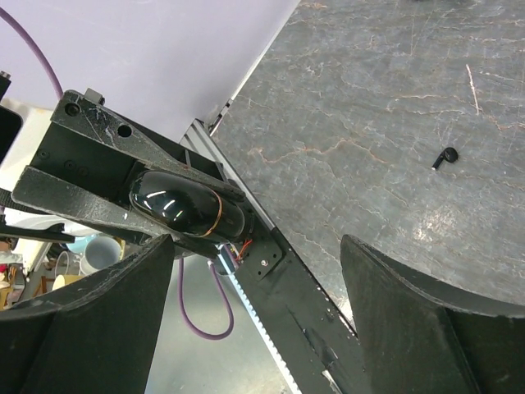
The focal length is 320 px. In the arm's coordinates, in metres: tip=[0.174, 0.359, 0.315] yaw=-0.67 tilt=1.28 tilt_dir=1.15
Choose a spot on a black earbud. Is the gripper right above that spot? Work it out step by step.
Black earbud: pixel (449, 155)
Going straight down, the gripper lands at: (256, 242)
Offset right in the image ~ 0.051 m
Offset up in the image ~ 0.136 m
Image right, in the arm's axes = (cos(yaw), sin(yaw)) = (cos(-0.67), sin(-0.67)) = (0.784, -0.621)
Image up, in the arm's axes = (-sin(yaw), cos(yaw)) = (0.621, 0.784)
Move = offset right * image right + offset up * image up = 0.051 * (0.784, -0.621) + 0.136 * (0.621, 0.784) = (0.124, 0.075) m
New position = tip + move = (0.174, 0.359) + (0.124, 0.075) = (0.298, 0.434) m
Distance to move = sqrt(0.124**2 + 0.075**2) = 0.145 m
Lined up (within 0.02 m)? 0.145 >= 0.02, so no
